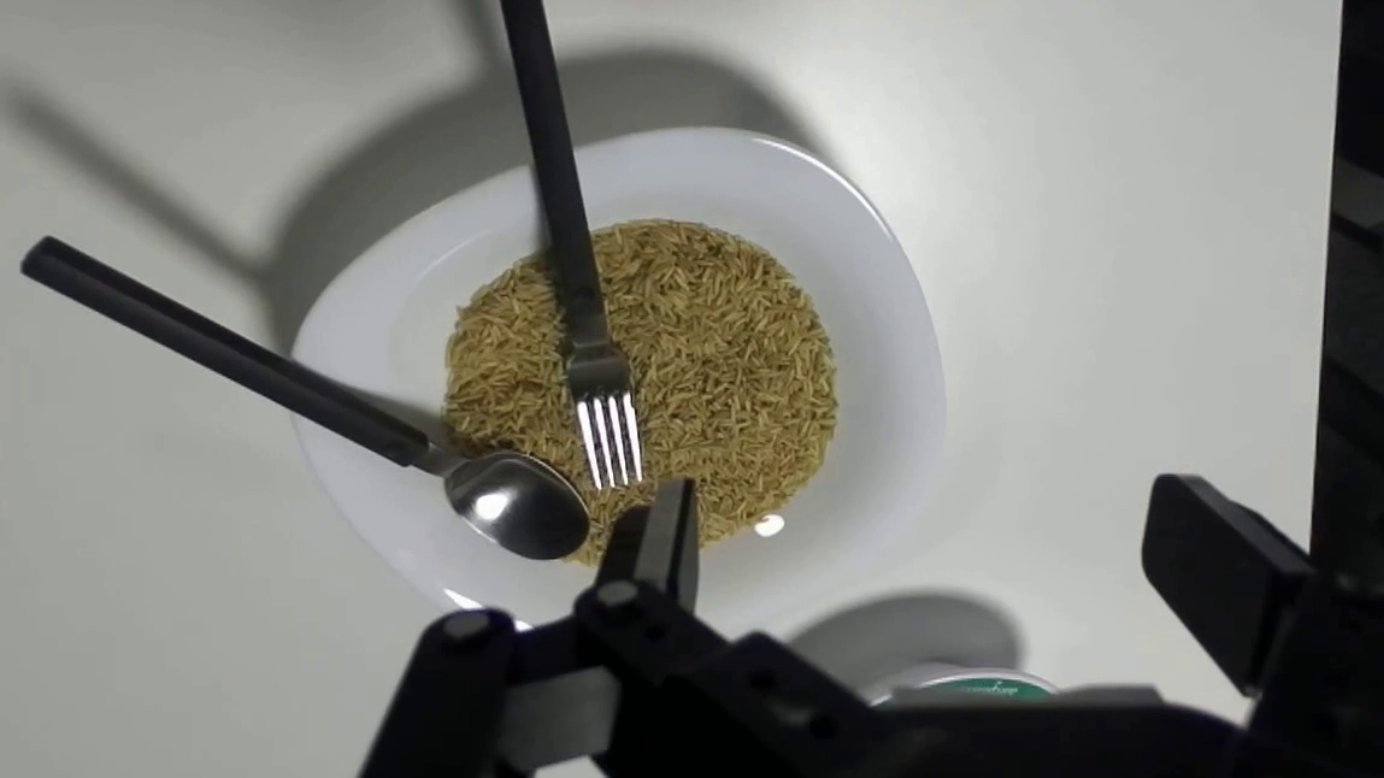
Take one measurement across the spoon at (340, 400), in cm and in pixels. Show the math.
Physical size ≈ 18.8 cm
Endpoints: (55, 238), (583, 539)
Size in pixels = √((583 − 55)² + (539 − 238)²) = 608 px
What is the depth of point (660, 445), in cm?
31.9
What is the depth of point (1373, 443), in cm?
57.4
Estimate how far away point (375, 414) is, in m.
0.257
